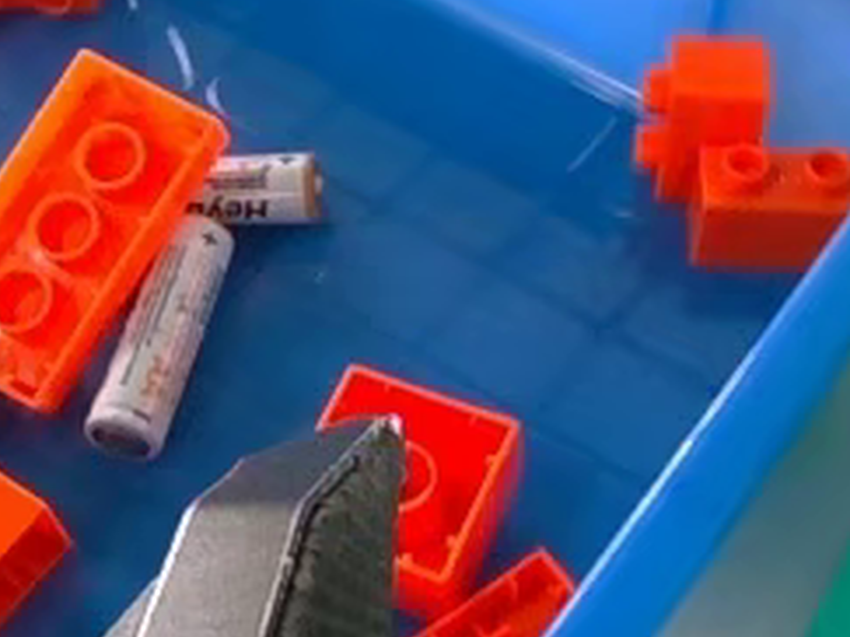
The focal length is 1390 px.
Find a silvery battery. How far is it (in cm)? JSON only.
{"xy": [271, 190], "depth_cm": 25.5}
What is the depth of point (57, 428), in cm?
23.7
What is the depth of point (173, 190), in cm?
24.4
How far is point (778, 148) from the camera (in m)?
0.264
